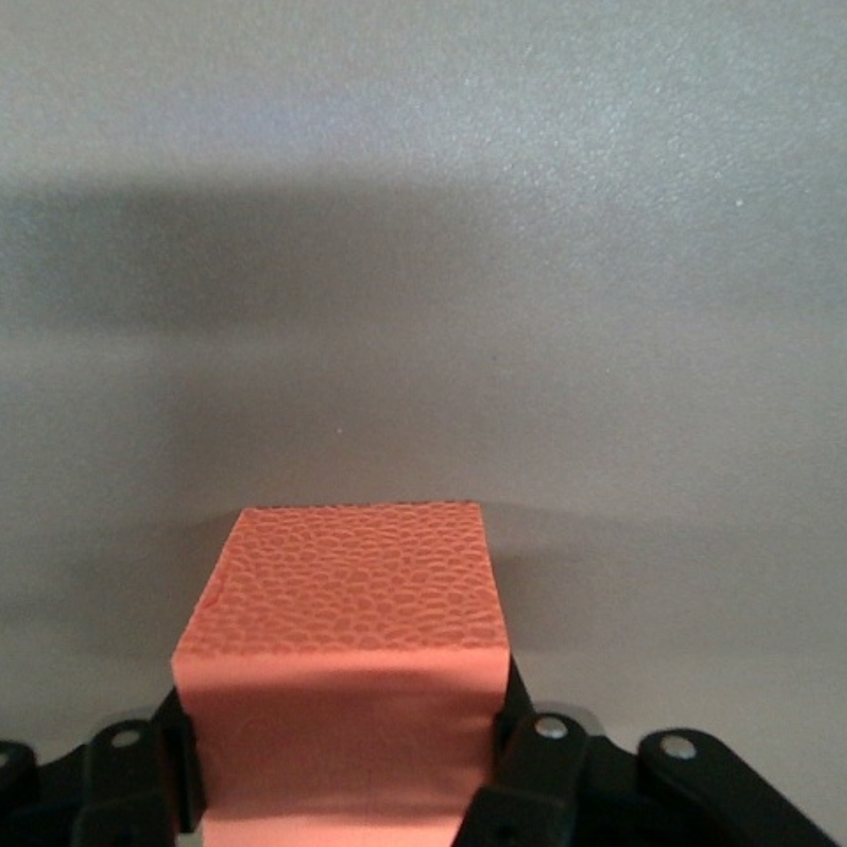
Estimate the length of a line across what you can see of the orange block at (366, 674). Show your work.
Physical size ≈ 5.9 cm
Opposite edges: (173, 674), (507, 674)
Size in pixels = 507 − 173 = 334 px
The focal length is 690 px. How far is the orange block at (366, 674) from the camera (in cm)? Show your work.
Depth = focal length × physical size ÷ size in pixels = 690 × 5.9 ÷ 334 = 12.2 cm
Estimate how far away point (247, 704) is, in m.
0.122
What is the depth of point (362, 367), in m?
0.157
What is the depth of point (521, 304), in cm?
15.2
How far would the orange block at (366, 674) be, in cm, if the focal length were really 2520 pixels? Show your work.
Depth = focal length × physical size ÷ size in pixels = 2520 × 5.9 ÷ 334 = 44.5 cm
